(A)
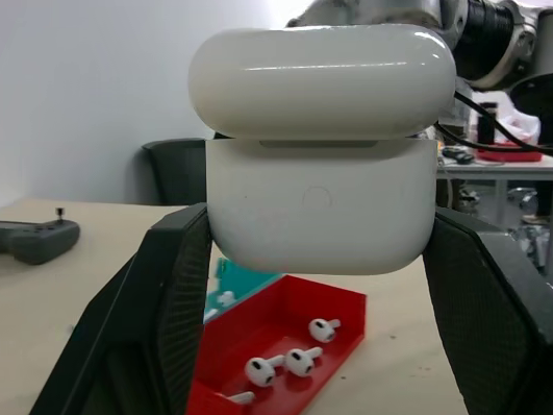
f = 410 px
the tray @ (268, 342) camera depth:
32.2 centimetres
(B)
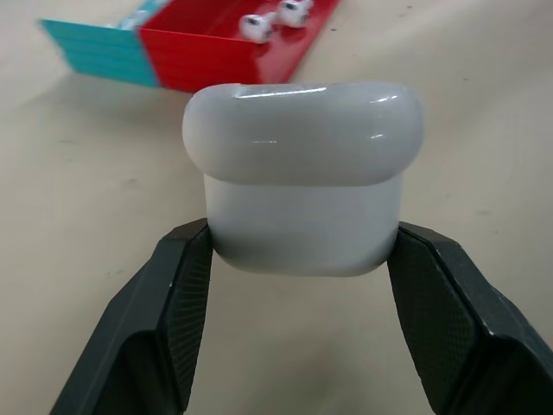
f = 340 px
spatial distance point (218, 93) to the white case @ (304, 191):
2.9 centimetres
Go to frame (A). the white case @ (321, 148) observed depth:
8.5 centimetres
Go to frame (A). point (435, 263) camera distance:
9.1 centimetres
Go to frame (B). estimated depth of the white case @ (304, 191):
7.8 centimetres
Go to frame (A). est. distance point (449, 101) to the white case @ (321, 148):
2.6 centimetres
